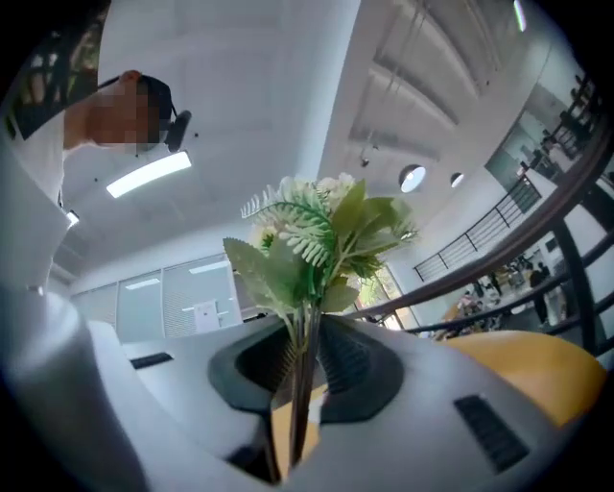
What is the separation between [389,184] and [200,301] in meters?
4.998

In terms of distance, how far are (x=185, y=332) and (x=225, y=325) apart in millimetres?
560

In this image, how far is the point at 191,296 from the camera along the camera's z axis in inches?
60.28

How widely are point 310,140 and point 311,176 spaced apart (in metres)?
0.313

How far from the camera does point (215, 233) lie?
6.654 ft

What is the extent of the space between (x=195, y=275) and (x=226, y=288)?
52.7 cm

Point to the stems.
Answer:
[299, 385]

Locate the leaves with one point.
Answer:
[317,245]

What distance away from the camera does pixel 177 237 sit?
6.173 ft

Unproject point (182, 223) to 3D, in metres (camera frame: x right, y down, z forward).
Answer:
(-2.119, -0.384, 2.012)

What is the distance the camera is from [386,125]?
2169 millimetres

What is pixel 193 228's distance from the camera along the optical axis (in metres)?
2.004

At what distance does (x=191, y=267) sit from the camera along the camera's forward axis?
1714 mm

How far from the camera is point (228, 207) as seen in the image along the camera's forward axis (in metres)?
2.333

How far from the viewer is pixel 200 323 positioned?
54.85 inches

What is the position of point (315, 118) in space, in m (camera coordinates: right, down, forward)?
(0.068, -0.984, 0.902)
